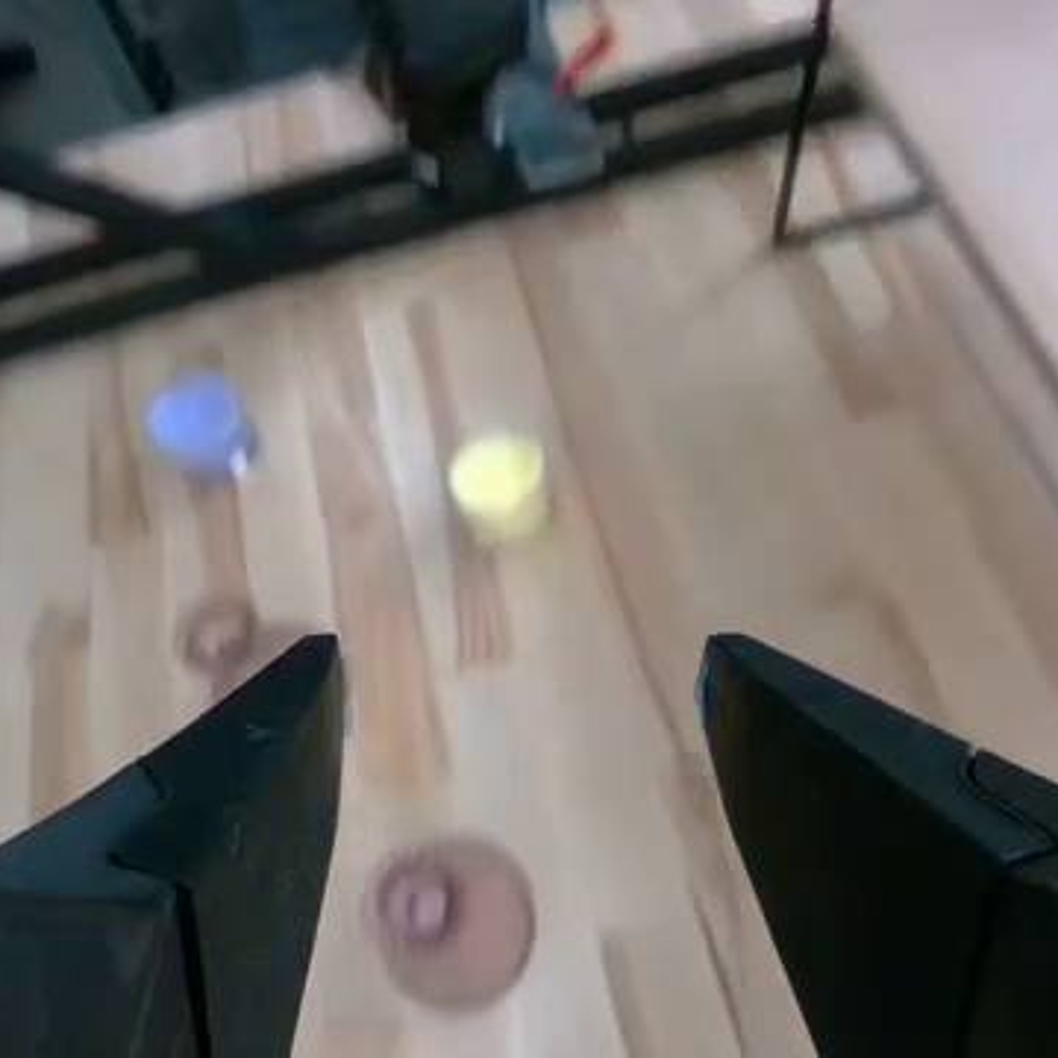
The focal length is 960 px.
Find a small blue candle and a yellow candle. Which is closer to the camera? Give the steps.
Small blue candle: pixel (201, 427), depth ≈ 51.7 cm
Yellow candle: pixel (495, 480), depth ≈ 46.9 cm
Compare the depths: 46.9 < 51.7
Closer to the camera: yellow candle
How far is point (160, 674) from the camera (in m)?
0.494
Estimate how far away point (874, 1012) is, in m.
0.075
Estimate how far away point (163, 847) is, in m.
0.061
